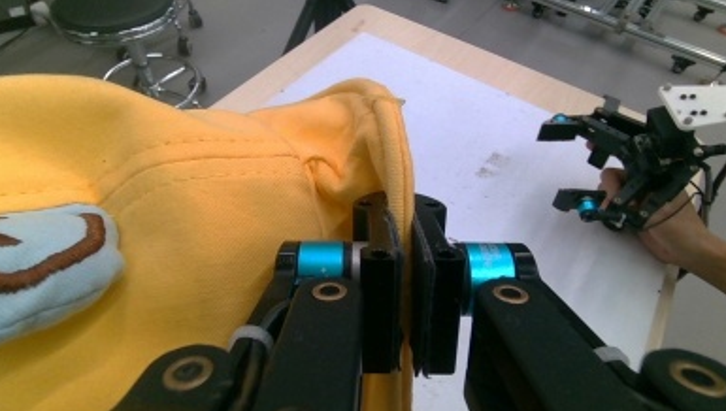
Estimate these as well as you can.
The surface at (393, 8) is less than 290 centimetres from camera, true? yes
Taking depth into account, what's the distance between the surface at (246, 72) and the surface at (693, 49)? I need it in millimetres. 1853 millimetres
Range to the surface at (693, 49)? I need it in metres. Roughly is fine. 1.72 metres
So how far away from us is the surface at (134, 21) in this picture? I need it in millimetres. 1046 millimetres
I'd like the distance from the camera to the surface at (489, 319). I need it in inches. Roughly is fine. 3 inches
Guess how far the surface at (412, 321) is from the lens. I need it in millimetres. 91 millimetres
